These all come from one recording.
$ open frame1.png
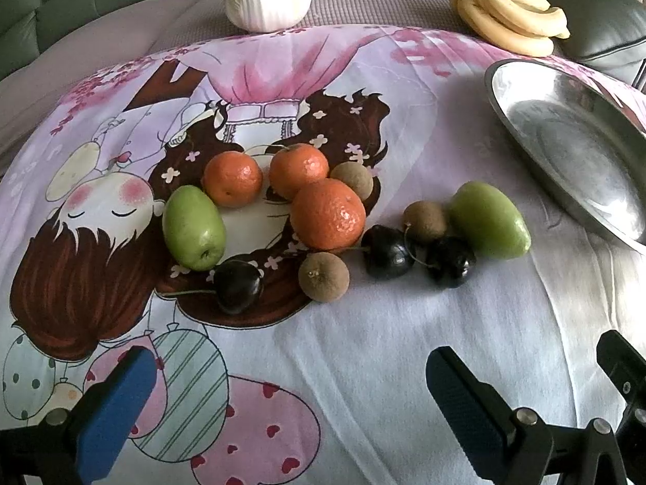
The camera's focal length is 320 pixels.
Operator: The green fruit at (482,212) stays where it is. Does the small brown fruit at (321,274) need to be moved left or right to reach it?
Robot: right
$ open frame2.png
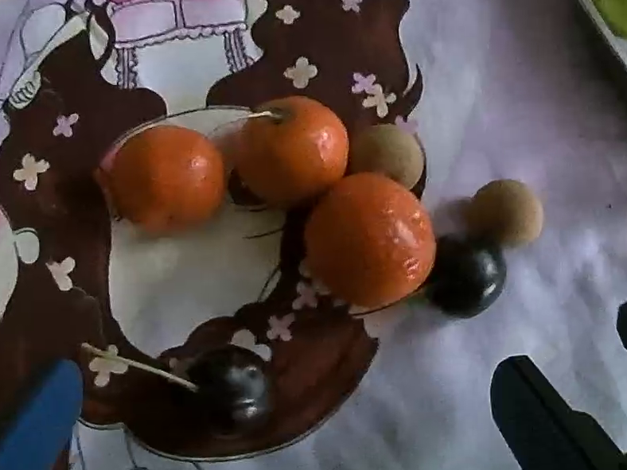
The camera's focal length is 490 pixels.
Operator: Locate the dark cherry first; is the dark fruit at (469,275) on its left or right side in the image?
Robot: right
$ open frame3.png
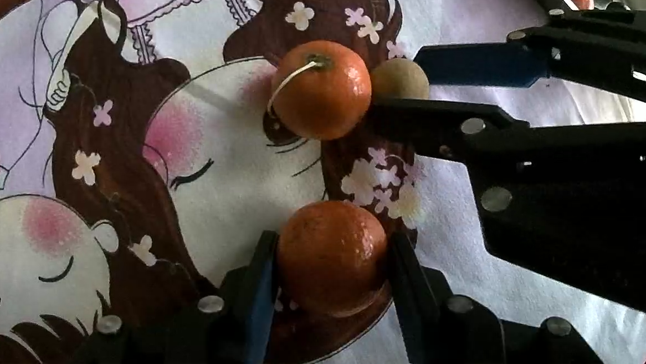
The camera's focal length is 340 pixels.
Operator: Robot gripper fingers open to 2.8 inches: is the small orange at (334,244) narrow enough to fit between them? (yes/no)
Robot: Yes.
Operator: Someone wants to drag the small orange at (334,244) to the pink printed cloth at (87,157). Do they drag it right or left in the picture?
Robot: left
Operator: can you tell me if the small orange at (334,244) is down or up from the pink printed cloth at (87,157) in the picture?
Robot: down
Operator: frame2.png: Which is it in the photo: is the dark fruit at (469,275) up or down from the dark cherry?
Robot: up
